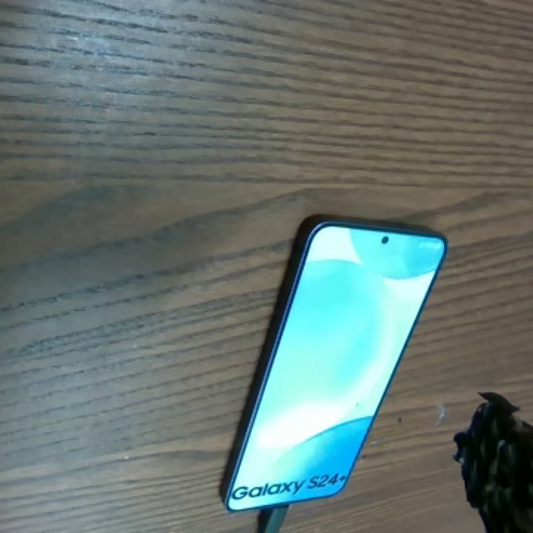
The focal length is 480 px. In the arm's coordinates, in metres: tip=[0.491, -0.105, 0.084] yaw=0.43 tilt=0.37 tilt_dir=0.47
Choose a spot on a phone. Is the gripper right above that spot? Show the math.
Phone: pixel (363, 267)
Where the gripper would land: (112, 261)
Offset right in the picture ≈ 0.104 m
Offset up in the picture ≈ -0.016 m
Picture right, in the arm's axes = (cos(yaw), sin(yaw)) = (cos(0.43), sin(0.43)) = (0.909, 0.417)
Picture up, in the arm's axes = (-sin(yaw), cos(yaw)) = (-0.417, 0.909)
Move = offset right · picture right + offset up · picture up = 0.104 · (0.909, 0.417) + (-0.016) · (-0.417, 0.909) = (0.101, 0.029) m
Target = tip + move = (0.491, -0.105) + (0.101, 0.029) = (0.592, -0.076) m
Distance to move = √(0.101² + 0.029²) = 0.105 m
Lined up (within 0.02 m)? 0.105 ≥ 0.02, so no
